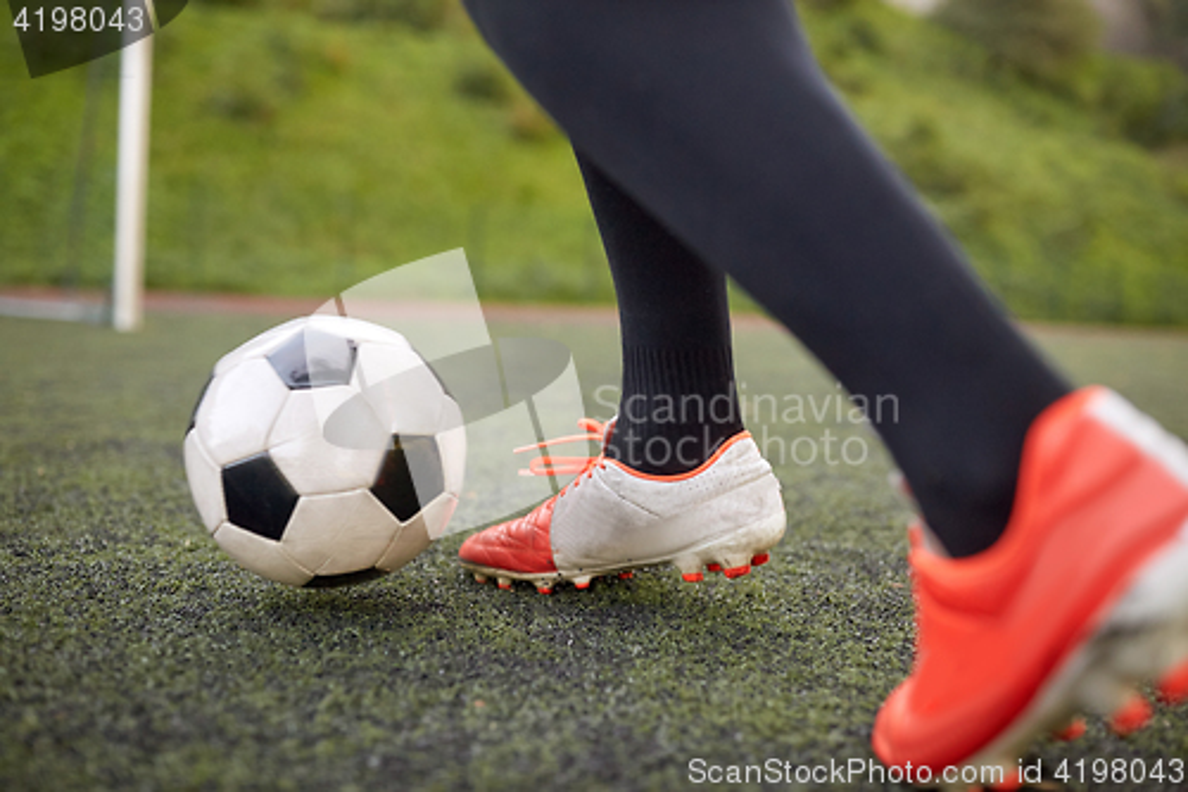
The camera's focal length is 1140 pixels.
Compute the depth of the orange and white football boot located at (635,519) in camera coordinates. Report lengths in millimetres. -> 955 millimetres
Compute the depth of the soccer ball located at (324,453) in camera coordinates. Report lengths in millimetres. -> 922 millimetres
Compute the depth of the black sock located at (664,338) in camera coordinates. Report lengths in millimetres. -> 967 millimetres
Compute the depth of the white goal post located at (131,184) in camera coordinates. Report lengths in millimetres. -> 3813 millimetres
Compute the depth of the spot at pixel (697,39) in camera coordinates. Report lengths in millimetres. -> 661 millimetres
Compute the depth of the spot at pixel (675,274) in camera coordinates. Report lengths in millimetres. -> 933 millimetres
